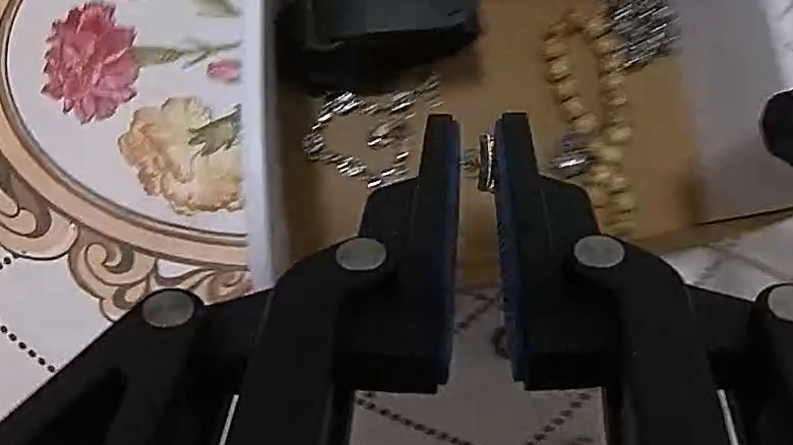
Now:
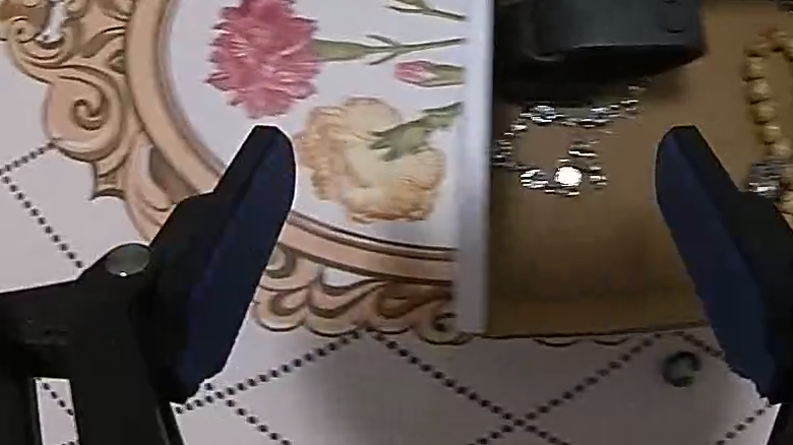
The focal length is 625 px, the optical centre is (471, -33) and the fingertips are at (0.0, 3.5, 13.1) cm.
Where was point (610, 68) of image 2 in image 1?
[397, 54]
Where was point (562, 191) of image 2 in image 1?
[371, 176]
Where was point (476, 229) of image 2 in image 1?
[260, 213]
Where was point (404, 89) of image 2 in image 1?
[215, 88]
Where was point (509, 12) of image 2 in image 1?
[293, 7]
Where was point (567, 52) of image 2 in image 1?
[347, 39]
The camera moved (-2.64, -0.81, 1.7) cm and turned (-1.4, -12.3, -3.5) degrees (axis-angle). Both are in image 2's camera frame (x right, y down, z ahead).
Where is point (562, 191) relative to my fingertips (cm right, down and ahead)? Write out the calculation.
Match in image 1: (371, 176)
Lens distortion: too large to triangulate
Depth by eye ~ 21.0 cm
Right of the camera ~ 3.2 cm
Down from the camera ~ 7.9 cm
From the fingertips = (right, down, depth) - fingertips = (3.2, 7.9, 21.0) - (0.0, 3.5, 13.1) = (3.2, 4.4, 7.9) cm
Would the fingertips close on that exact spot? no
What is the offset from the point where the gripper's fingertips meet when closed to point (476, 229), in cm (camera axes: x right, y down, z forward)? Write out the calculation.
Match in image 1: (260, 213)
Lens distortion: too large to triangulate
Depth by eye ~ 13.9 cm
Right of the camera ~ 0.1 cm
Down from the camera ~ 6.2 cm
From the fingertips = (right, down, depth) - fingertips = (0.1, 6.2, 13.9) - (0.0, 3.5, 13.1) = (0.1, 2.7, 0.8) cm
Would the fingertips close on that exact spot? no
